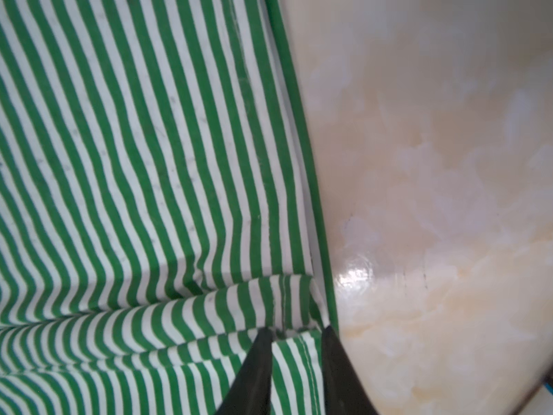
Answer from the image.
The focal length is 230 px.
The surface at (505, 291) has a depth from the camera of 108 mm.
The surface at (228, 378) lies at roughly 126 mm from the camera.
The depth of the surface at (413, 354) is 121 mm.
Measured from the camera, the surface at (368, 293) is 115 mm away.
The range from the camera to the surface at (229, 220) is 109 mm.
